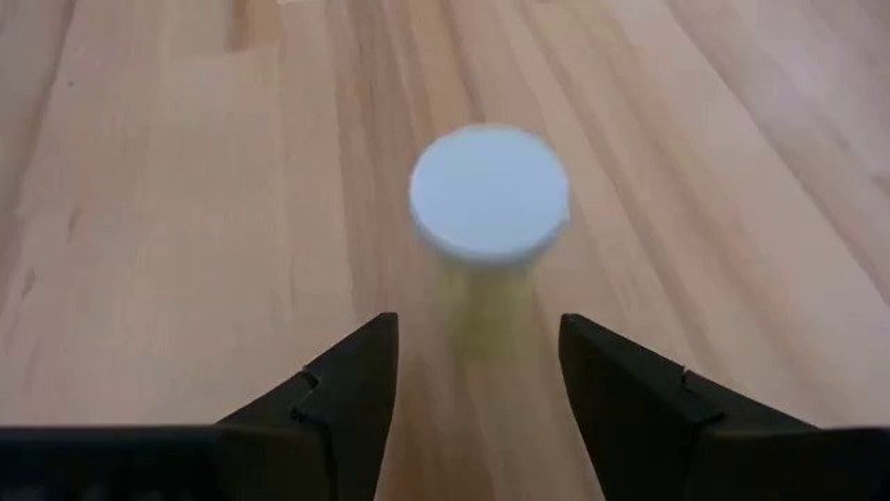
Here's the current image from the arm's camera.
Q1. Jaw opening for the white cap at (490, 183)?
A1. approx. 2.6 centimetres

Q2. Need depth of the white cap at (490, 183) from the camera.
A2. approx. 7.5 centimetres

